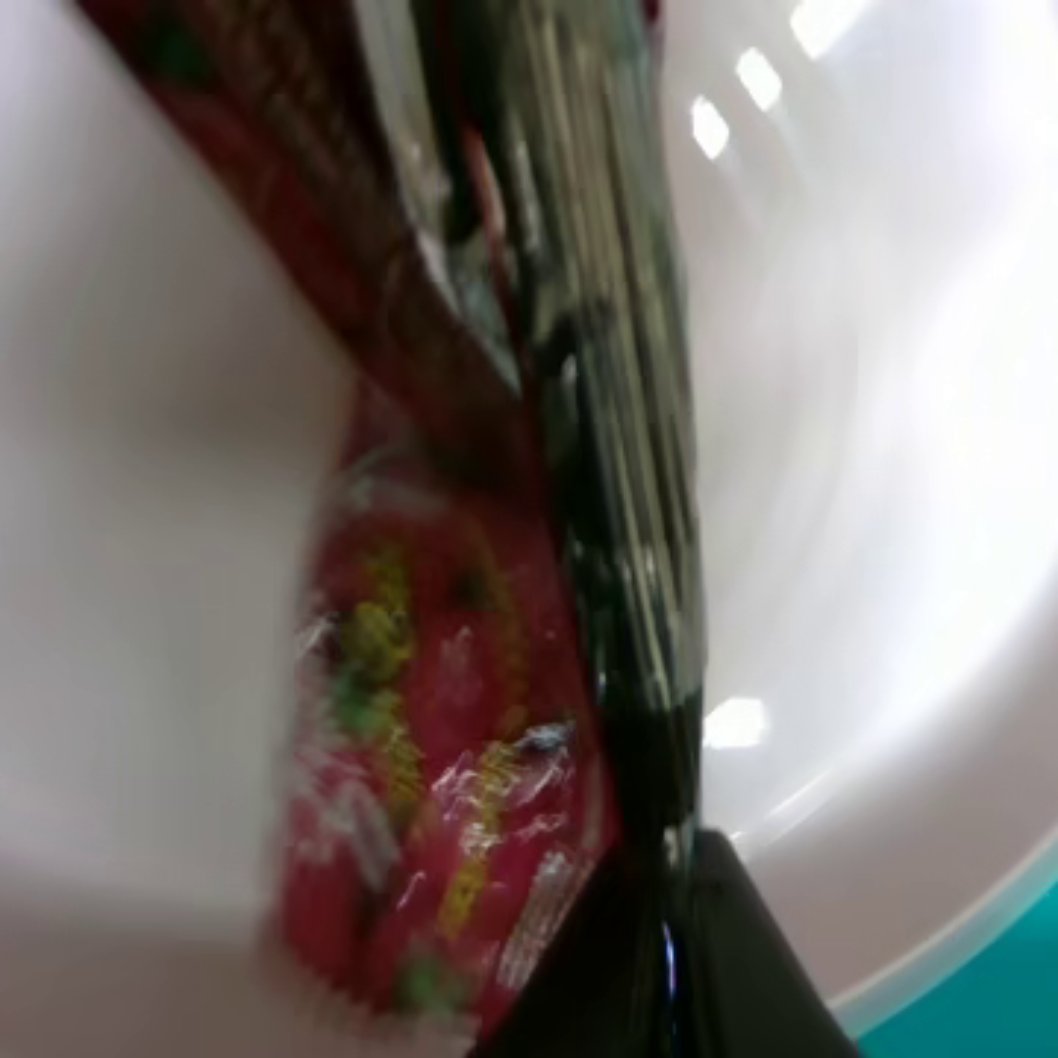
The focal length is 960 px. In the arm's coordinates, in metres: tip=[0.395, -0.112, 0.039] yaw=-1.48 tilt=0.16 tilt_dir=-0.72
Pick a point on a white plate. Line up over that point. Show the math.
White plate: pixel (1006, 216)
Going straight down, the gripper lands at: (635, 689)
Error right in the picture ≈ 0.042 m
Error up in the picture ≈ 0.061 m
Picture right, in the arm's axes = (cos(yaw), sin(yaw)) = (cos(-1.48), sin(-1.48)) = (0.091, -0.996)
Picture up, in the arm's axes = (-sin(yaw), cos(yaw)) = (0.996, 0.091)
Move = error right * picture right + error up * picture up = 0.042 * (0.091, -0.996) + 0.061 * (0.996, 0.091) = (0.065, -0.036) m
New position = tip + move = (0.395, -0.112) + (0.065, -0.036) = (0.460, -0.148) m
Distance to move = sqrt(0.065^2 + (-0.036)^2) = 0.074 m
Lined up to begin with (within 0.02 m)? 0.074 >= 0.02, so no
